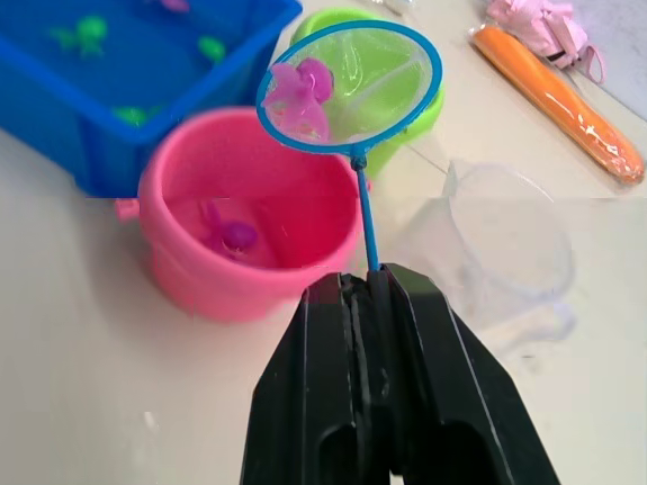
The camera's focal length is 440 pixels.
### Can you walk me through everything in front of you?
My black gripper is holding a small blue-rimmed net with a pinkish-purple toy in it, over a pale surface. Below the net is a pink bucket with a purple toy inside, and at the upper left is a blue bin with green toys and a pink one. A green container sits behind the net, a clear plastic cup is to the right, and a shiny orange item lies near a bundle of pink material at the upper right.

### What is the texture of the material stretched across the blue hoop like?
It is a thin, see-through mesh.

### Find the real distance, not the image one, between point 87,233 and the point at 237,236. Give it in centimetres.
8.4cm

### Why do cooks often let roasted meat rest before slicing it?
Resting helps the meat hold on to its juices, so less runs out when it is cut.

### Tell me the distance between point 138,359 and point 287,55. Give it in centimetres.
17.0cm

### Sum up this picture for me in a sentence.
A black gripper holds a small blue net with a pinkish-purple toy in it, near a pink bucket, a blue bin of small toys and a clear cup.

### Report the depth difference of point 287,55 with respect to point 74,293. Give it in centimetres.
-4.2cm

